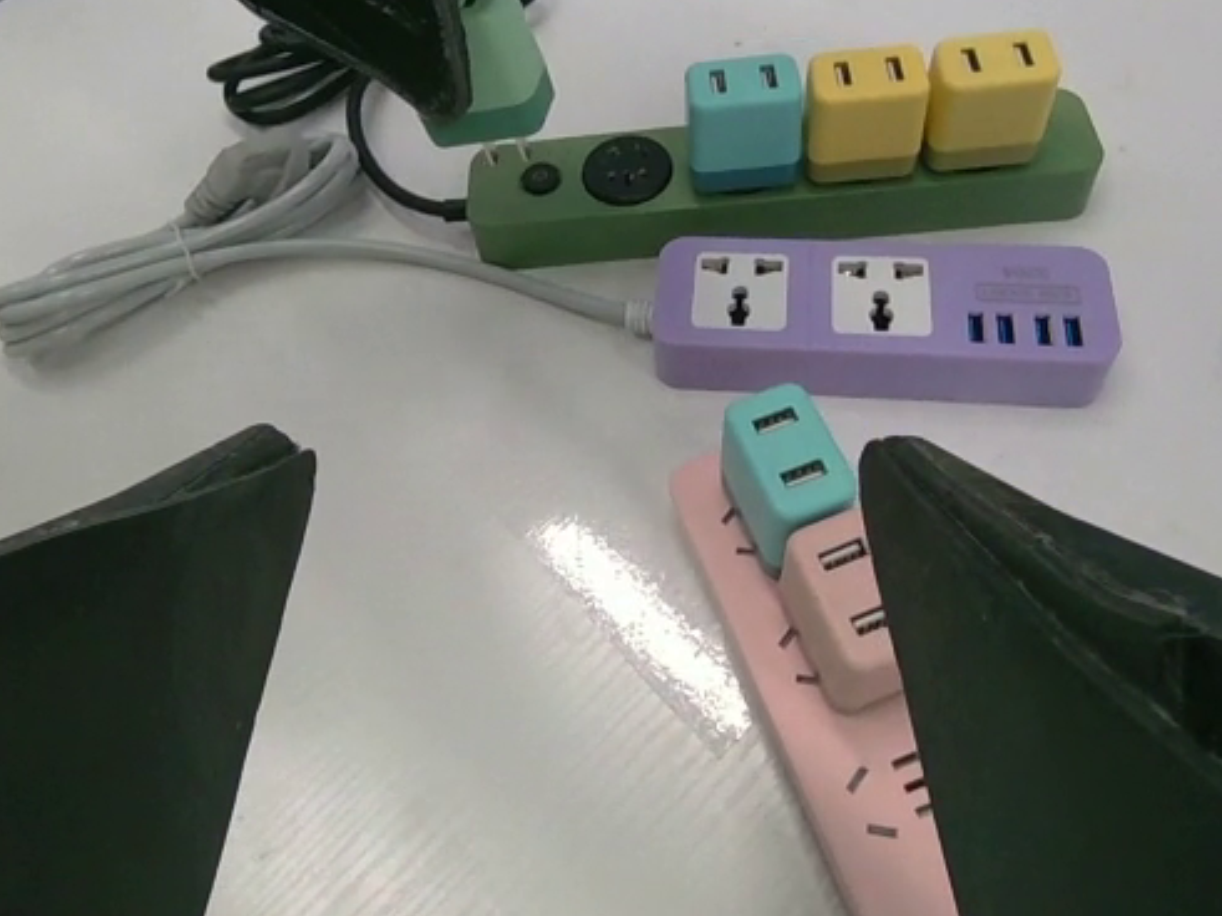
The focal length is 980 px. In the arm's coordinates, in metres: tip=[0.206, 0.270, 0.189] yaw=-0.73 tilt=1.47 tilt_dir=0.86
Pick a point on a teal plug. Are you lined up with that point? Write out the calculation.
Teal plug: pixel (785, 466)
Where the gripper would land, going straight down: (671, 726)
Gap right in the image: about 0.038 m
Gap up in the image: about 0.050 m
Image right, in the arm's axes = (cos(yaw), sin(yaw)) = (cos(-0.73), sin(-0.73)) = (0.745, -0.667)
Image up, in the arm's axes = (-sin(yaw), cos(yaw)) = (0.667, 0.745)
Move = gap right * image right + gap up * image up = 0.038 * (0.745, -0.667) + 0.050 * (0.667, 0.745) = (0.062, 0.012) m
Goal = tip + move = (0.206, 0.270) + (0.062, 0.012) = (0.268, 0.282) m
Distance to move = sqrt(0.062^2 + 0.012^2) = 0.063 m
Lined up (within 0.02 m)? 0.063 >= 0.02, so no
